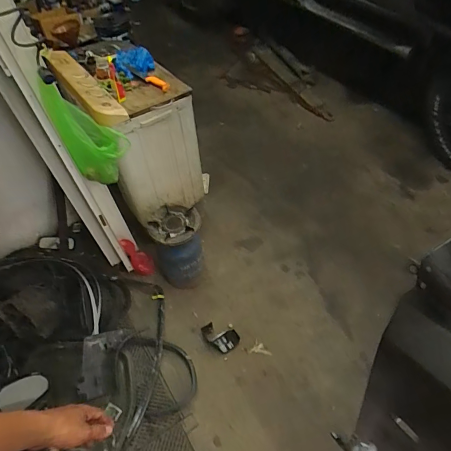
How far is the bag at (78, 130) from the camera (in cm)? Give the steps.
Edge pixels: (37, 84), (126, 150)
Real size ≈ 36.7 cm
Apparent size = √((126 - 37)² + (150 - 84)²) = 111 px
Focal length ≈ 360 px
Depth = focal length × real size / apparent size = 360 × 36.7 / 111 = 119.0 cm
